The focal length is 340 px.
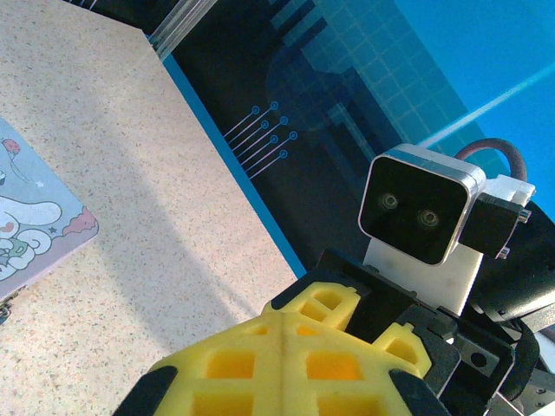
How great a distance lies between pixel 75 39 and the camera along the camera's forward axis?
1.692 ft

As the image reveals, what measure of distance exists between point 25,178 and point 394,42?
58.4cm

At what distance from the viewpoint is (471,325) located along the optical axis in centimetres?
15.8

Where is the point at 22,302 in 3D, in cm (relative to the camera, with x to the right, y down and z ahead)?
(-21.7, 8.1, 28.4)

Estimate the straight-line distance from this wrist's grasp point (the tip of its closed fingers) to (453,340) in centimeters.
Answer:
8.5

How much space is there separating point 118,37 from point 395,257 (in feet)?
2.171

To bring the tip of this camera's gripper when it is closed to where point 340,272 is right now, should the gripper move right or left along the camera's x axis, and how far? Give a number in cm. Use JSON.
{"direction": "right", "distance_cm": 3.0}

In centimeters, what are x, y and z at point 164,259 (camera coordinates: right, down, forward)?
(-14.4, 6.6, 42.9)

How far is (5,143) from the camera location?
0.264m

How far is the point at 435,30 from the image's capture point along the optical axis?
0.562 metres

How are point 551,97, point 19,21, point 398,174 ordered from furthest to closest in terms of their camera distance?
point 551,97
point 19,21
point 398,174

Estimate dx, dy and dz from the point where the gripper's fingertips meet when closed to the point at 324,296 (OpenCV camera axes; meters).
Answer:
(0.020, 0.005, 0.056)

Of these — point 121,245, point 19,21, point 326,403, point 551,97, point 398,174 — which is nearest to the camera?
point 326,403

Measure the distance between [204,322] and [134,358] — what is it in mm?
105

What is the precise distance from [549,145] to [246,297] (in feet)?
1.755

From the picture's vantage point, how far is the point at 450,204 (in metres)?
0.134

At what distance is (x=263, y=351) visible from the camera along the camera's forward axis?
2.72 inches

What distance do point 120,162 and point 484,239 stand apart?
44.6 centimetres

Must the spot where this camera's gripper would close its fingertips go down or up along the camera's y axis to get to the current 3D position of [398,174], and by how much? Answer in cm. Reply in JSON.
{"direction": "up", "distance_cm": 4.8}

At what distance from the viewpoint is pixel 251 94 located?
71.3 cm

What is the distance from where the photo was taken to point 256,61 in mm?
697

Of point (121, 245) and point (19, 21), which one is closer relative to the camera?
point (121, 245)

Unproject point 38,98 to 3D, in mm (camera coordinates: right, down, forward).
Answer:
(-291, -133, 406)

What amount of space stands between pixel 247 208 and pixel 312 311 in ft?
1.728

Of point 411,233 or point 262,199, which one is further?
point 262,199

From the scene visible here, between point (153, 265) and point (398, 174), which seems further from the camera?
point (153, 265)

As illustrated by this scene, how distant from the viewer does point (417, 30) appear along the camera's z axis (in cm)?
57.2
